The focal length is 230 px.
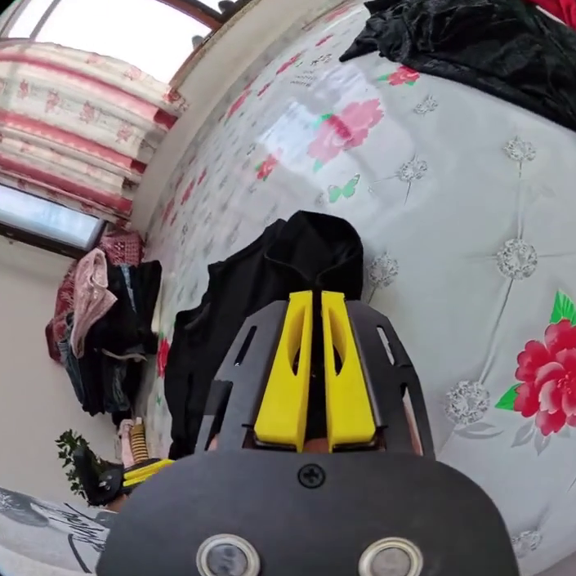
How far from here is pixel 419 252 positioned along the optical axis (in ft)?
0.737

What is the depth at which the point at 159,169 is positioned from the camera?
173.6cm

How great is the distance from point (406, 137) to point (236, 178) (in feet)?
1.828

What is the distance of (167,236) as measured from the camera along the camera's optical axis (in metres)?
1.330

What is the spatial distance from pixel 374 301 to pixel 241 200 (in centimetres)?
49.2

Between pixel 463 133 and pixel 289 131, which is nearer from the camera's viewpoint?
pixel 463 133

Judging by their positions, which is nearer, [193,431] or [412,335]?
[412,335]

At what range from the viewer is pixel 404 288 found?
228mm

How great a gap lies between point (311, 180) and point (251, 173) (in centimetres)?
29.6

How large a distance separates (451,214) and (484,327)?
0.415 feet

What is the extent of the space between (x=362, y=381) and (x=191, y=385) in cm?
56.7

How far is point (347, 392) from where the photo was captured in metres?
0.067

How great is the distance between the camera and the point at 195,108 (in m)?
1.485

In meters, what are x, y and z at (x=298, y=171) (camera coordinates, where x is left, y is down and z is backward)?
(-0.020, -0.242, -0.442)

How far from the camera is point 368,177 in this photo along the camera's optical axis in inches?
12.02

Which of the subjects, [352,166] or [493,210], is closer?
[493,210]

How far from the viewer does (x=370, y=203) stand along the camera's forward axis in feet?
0.953

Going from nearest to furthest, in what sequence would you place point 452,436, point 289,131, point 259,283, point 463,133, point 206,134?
point 452,436
point 463,133
point 259,283
point 289,131
point 206,134

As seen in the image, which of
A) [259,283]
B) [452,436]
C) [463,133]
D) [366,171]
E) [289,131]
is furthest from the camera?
[289,131]

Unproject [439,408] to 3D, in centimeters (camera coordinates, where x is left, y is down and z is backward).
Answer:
(-14.0, 11.1, -16.6)

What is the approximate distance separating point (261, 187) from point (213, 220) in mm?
260

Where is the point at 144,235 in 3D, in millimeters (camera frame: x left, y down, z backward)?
(1513, -557, -2121)

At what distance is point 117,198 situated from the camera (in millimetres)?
1663
